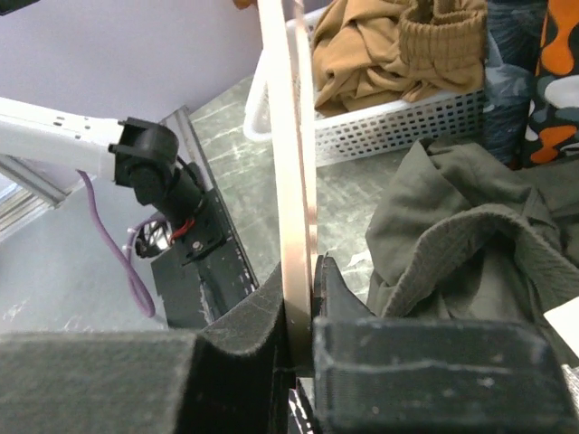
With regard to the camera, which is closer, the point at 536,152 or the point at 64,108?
the point at 536,152

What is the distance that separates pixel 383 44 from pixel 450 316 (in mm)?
289

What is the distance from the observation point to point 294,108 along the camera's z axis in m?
0.10

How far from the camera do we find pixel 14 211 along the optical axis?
2.870 ft

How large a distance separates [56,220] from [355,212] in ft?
1.96

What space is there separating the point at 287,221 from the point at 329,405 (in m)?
0.07

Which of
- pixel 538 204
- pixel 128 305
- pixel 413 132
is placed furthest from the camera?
pixel 128 305

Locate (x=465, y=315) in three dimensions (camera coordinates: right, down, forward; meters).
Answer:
(0.147, 0.082, 0.314)

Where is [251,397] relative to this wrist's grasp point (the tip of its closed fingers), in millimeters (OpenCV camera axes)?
(-14, 6, -96)

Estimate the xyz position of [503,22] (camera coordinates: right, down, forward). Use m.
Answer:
(0.173, -0.158, 0.299)

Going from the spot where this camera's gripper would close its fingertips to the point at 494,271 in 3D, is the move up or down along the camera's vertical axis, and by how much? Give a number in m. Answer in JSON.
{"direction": "down", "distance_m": 0.028}

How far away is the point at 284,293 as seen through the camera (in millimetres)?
98

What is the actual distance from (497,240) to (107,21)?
2.287 feet

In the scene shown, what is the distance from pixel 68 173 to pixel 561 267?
0.83 m

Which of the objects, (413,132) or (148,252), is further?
(148,252)

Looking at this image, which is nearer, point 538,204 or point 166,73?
point 538,204

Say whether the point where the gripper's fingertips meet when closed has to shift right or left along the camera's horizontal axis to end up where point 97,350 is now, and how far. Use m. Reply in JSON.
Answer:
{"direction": "left", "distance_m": 0.025}

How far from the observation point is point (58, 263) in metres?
0.69

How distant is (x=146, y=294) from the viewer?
54.8 centimetres

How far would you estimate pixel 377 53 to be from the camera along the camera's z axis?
1.333 ft

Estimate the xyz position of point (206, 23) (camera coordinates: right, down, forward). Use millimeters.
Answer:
(-151, -356, 737)

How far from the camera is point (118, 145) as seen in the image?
488 mm

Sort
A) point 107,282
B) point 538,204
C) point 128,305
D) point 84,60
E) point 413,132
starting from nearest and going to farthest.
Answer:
point 538,204 → point 413,132 → point 128,305 → point 107,282 → point 84,60

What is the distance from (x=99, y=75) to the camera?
73.4cm

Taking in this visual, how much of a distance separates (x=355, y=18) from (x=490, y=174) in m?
0.24

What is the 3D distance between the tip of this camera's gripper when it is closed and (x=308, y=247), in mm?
48

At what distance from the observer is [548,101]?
0.30 m
